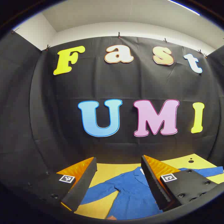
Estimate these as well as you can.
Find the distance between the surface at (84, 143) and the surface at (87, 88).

about 50.6 cm

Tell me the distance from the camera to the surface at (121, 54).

about 68.1 cm

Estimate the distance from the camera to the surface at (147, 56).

about 66.7 cm

